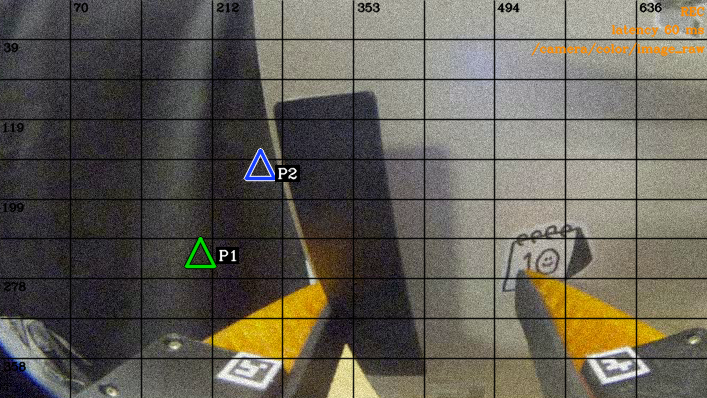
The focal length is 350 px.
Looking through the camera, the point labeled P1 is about 84 cm away.
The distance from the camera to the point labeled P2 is 98 cm.
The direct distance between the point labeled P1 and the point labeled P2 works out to 33 cm.
